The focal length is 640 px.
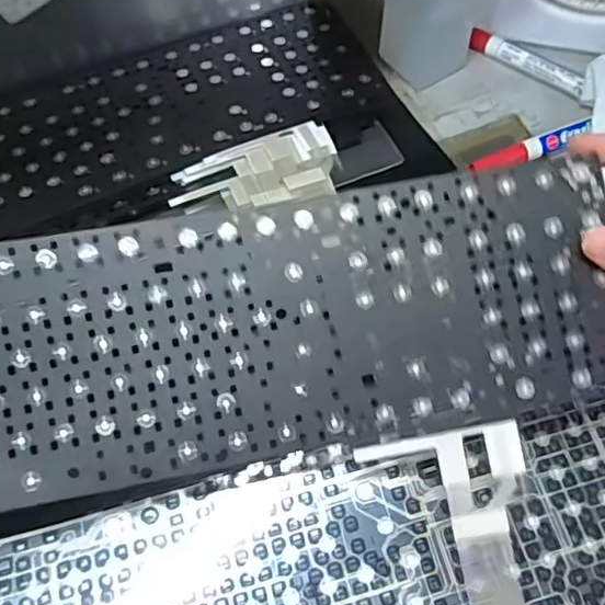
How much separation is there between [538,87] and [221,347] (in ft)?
1.17

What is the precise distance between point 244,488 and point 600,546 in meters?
0.18

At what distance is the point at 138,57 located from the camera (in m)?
0.51

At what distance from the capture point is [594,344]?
1.013 ft

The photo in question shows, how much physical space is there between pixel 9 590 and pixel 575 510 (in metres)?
0.29

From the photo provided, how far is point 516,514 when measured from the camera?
324mm

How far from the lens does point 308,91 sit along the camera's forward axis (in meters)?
0.47

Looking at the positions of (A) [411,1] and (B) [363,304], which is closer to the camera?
(B) [363,304]

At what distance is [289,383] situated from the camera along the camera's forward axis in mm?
312

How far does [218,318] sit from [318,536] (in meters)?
0.12

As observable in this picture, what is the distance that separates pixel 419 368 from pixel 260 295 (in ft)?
0.28

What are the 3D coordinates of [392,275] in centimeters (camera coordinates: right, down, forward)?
(4.6, -1.3, 31.7)

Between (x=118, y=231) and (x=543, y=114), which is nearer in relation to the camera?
(x=118, y=231)

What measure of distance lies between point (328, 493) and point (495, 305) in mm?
129

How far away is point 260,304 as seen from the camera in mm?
315

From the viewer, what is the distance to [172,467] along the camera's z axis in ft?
1.00

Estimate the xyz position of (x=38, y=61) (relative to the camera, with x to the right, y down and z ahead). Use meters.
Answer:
(-0.199, -0.183, 0.509)

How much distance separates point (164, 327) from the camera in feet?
1.03

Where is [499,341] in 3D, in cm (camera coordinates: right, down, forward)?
(9.9, 2.0, 31.2)

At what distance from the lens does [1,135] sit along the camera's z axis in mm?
471

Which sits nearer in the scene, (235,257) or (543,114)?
(235,257)
